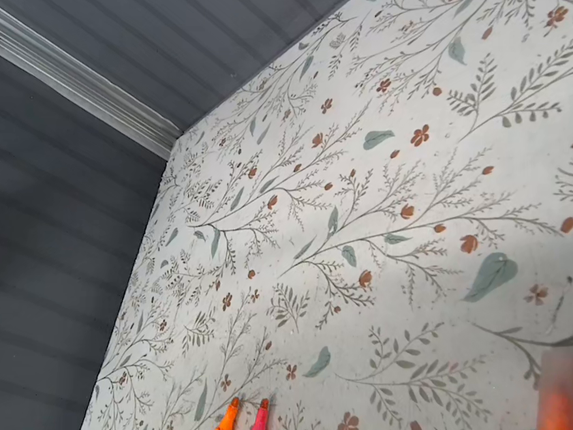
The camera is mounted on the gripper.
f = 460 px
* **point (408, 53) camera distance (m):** 0.408
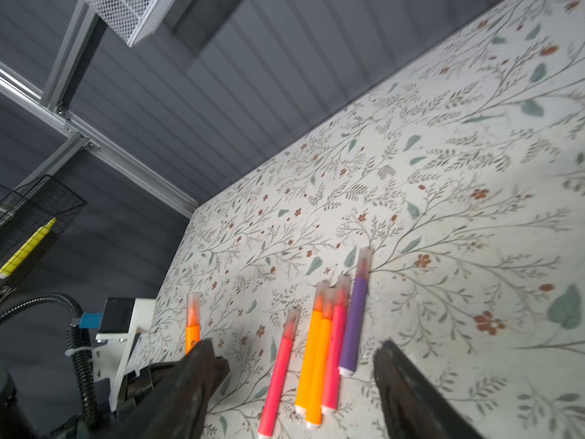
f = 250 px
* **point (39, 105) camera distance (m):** 0.654
